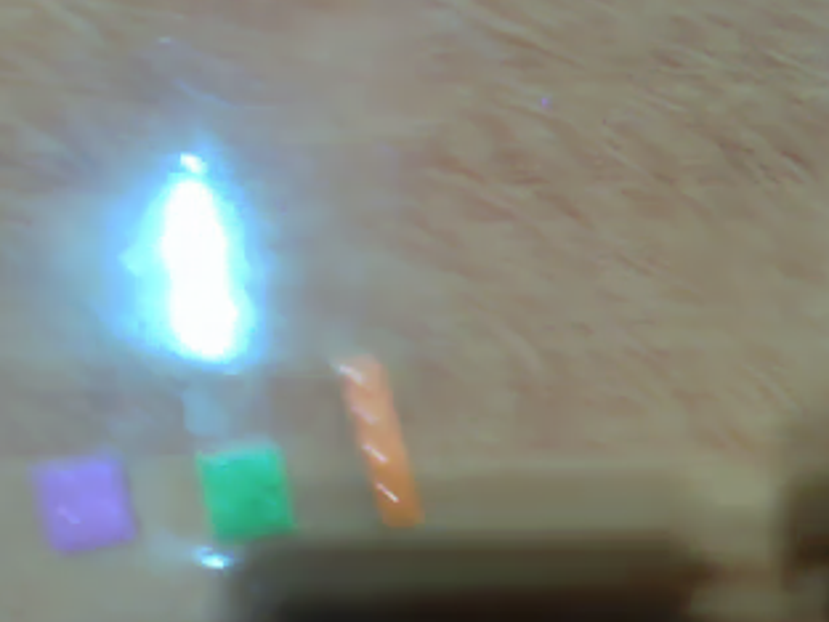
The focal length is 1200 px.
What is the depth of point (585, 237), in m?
0.242
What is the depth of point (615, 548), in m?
0.244
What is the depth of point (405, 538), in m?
0.242
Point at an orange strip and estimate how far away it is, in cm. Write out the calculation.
Pixel: (365, 386)
Edge pixels: (357, 358), (403, 527)
Apparent size = √((403 − 357)² + (527 − 358)²) = 175 px
True size ≈ 3.5 cm
Depth = focal length × true size ÷ apparent size = 1200 × 3.5 ÷ 175 = 24.0 cm
